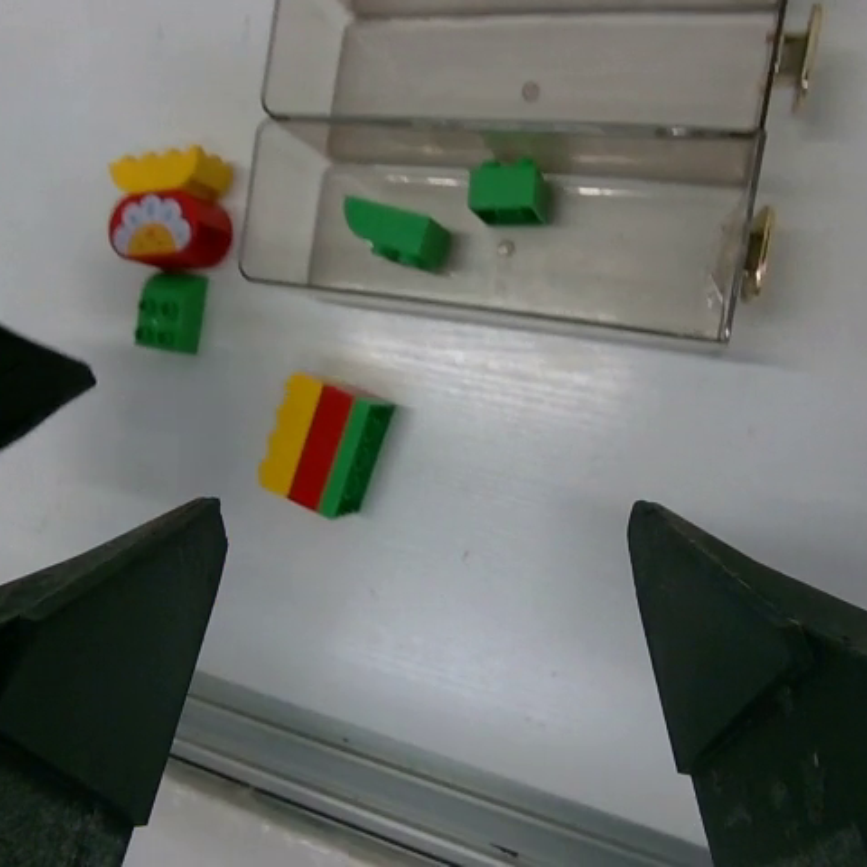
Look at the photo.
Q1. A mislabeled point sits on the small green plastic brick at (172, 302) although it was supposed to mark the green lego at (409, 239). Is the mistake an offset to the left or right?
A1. left

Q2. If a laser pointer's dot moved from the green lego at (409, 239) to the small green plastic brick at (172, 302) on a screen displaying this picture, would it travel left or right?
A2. left

